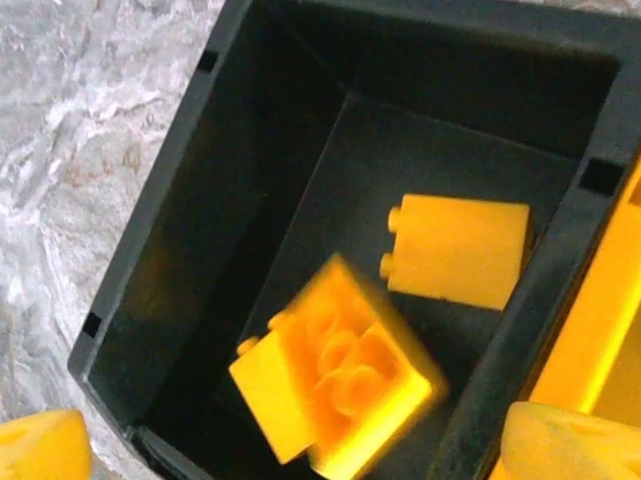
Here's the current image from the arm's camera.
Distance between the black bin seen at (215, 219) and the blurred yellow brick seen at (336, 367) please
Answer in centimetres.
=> Close to 6.7 cm.
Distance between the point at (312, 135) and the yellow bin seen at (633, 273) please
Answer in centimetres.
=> Close to 13.5 cm.
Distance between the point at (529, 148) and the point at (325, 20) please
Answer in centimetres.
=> Close to 8.6 cm.
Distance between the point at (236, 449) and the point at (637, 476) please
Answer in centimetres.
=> Close to 15.8 cm.
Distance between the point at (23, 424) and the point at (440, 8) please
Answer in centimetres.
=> Close to 12.8 cm.
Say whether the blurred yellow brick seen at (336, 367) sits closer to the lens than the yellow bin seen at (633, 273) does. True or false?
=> False
